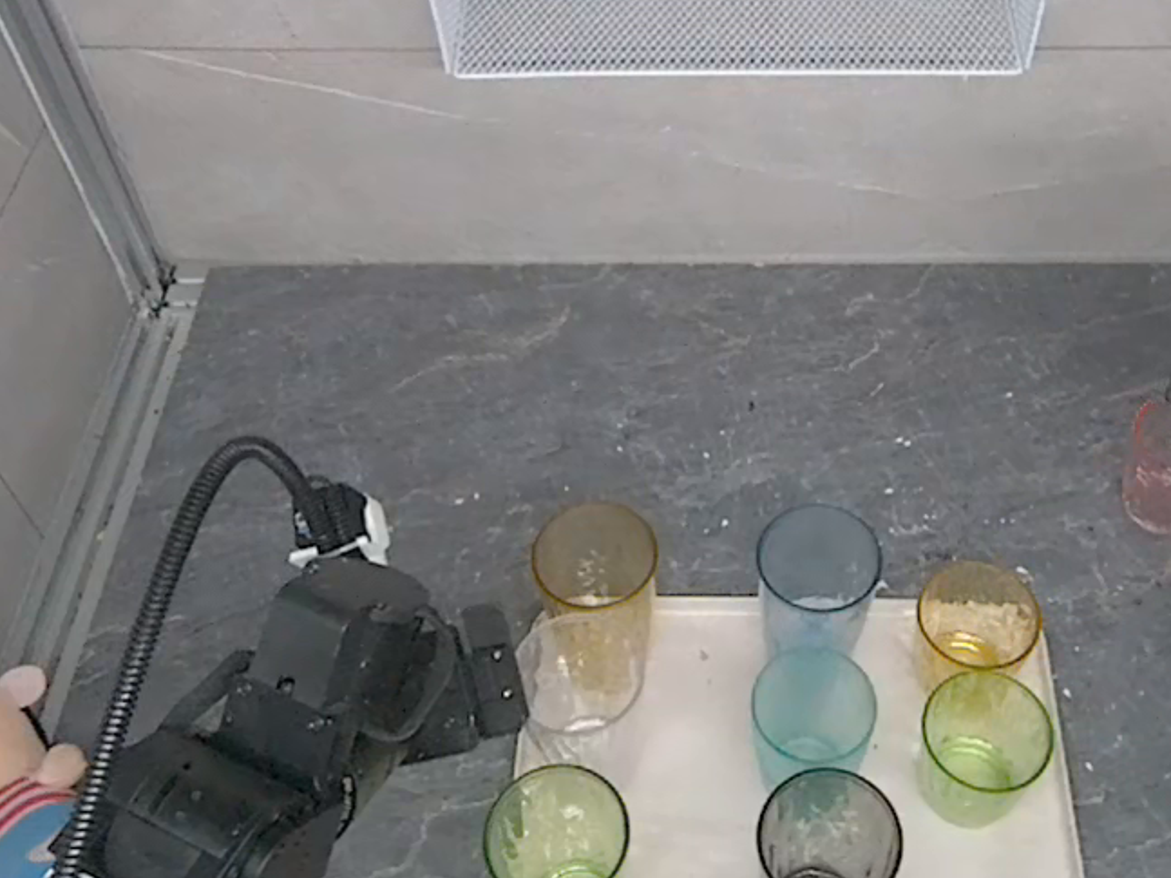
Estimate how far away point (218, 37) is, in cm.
108.2
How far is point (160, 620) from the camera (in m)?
0.502
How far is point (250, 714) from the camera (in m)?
0.552
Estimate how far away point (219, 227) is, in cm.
124.0
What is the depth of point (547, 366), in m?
1.165
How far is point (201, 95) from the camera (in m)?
1.123
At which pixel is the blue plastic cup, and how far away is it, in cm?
(822, 558), 90.3 cm
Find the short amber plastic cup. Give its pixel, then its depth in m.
(974, 620), 0.971 m
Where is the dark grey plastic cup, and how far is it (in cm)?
(831, 844), 71.9 cm
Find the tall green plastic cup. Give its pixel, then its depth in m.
(556, 858), 0.851 m
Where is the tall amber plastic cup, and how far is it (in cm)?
(583, 547), 87.4 cm
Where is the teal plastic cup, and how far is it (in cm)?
(809, 706), 91.7 cm
